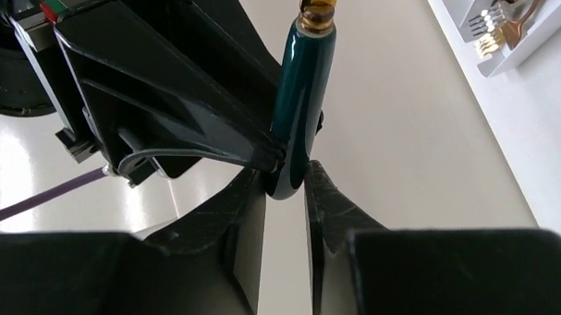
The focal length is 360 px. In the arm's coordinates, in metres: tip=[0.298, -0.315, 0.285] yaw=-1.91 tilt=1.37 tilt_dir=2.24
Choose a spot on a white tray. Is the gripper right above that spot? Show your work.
White tray: at (518, 54)
Spot straight below the gripper: right of the image
Gap right in the image ≈ 0.066 m (measured in the arm's xy plane; from this camera angle, the point appears left of the landing spot)
Gap up in the image ≈ -0.249 m
Image right, in the arm's axes = (cos(yaw), sin(yaw)) = (cos(-1.91), sin(-1.91)) = (-0.333, -0.943)
Image up, in the arm's axes = (-sin(yaw), cos(yaw)) = (0.943, -0.333)
Move = gap right × image right + gap up × image up = 0.066 × (-0.333, -0.943) + (-0.249) × (0.943, -0.333) = (-0.257, 0.021) m
Goal = tip + move = (0.298, -0.315) + (-0.257, 0.021) = (0.041, -0.294) m
Distance to move = √((-0.257)² + 0.021²) = 0.258 m
Lined up (within 0.02 m)? 0.258 ≥ 0.02, so no
